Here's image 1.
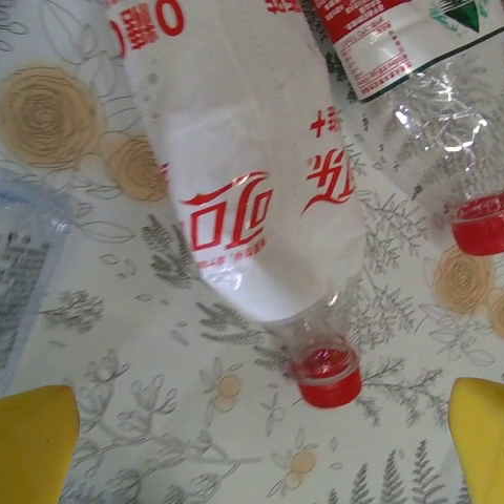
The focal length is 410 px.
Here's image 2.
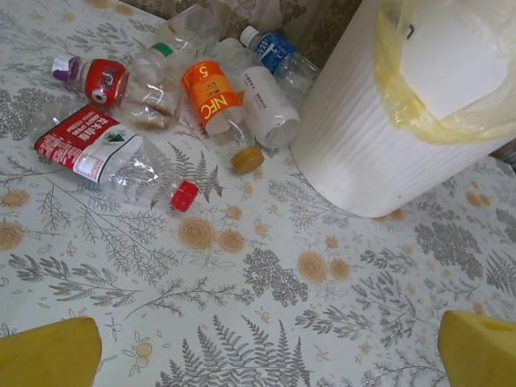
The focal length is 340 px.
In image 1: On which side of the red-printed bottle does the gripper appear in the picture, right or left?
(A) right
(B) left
B
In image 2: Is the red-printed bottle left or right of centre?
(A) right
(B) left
B
